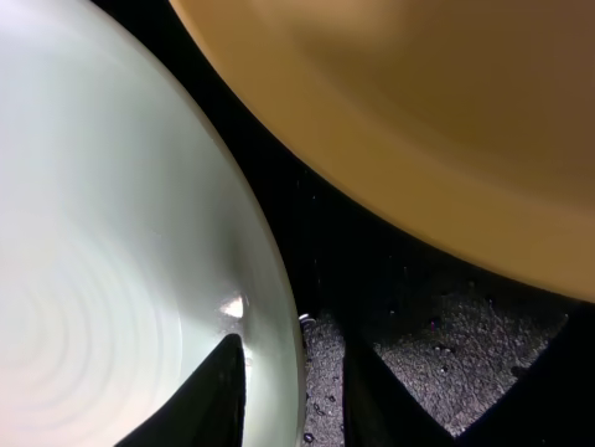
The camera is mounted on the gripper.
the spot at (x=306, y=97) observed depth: 3 inches
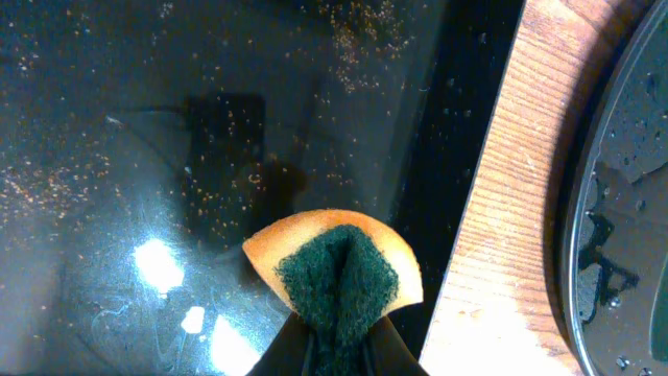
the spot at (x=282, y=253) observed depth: 3 inches
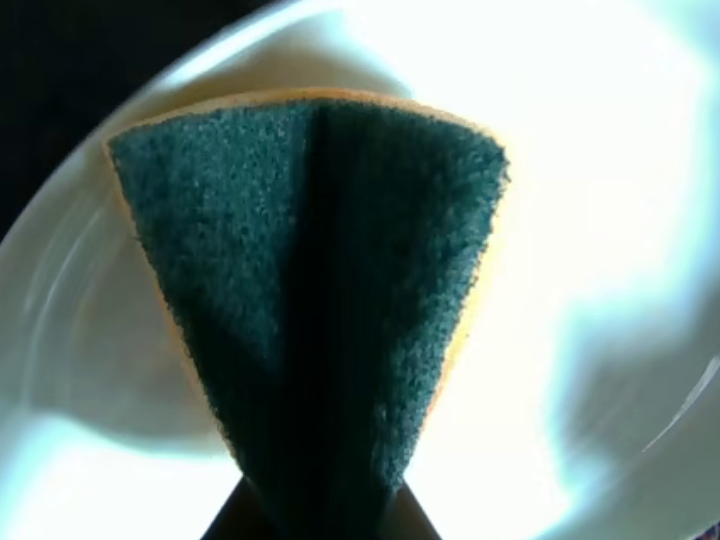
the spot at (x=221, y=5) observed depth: 12 inches
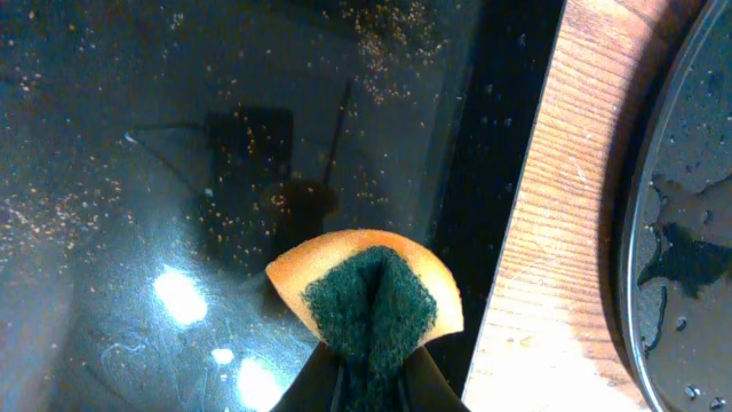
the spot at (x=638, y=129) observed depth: 8 inches
